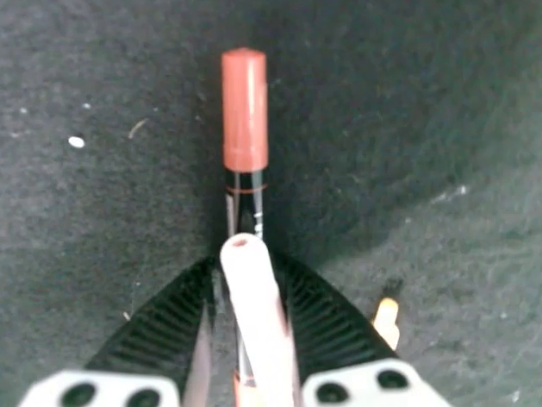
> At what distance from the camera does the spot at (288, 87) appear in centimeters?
approximately 10.9 cm
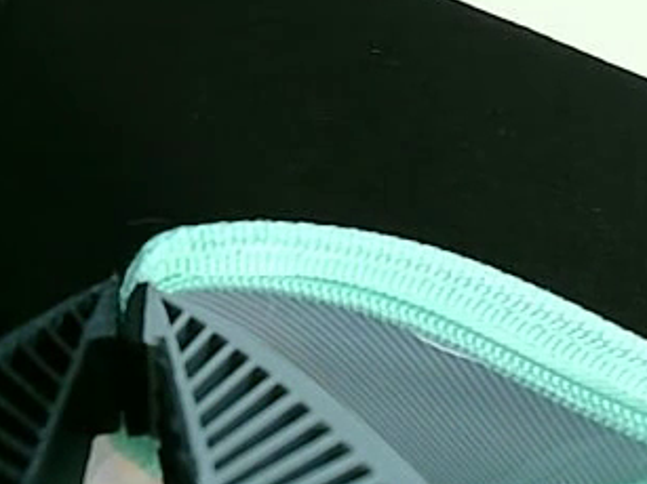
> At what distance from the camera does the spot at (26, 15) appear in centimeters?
approximately 22.8 cm
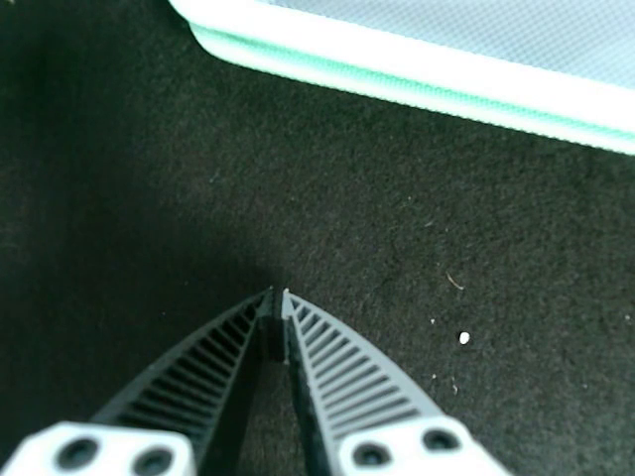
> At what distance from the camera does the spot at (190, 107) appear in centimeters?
approximately 16.2 cm
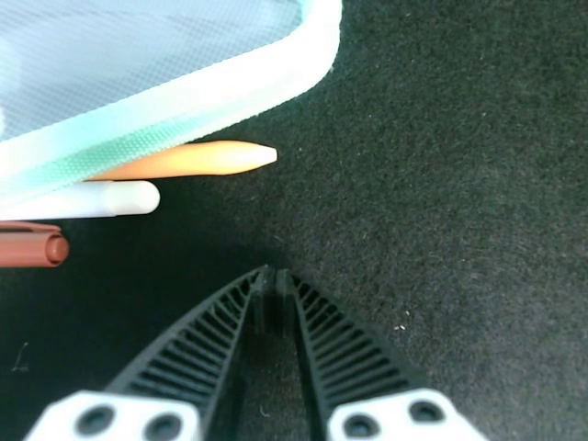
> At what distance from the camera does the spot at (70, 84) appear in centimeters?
approximately 15.2 cm
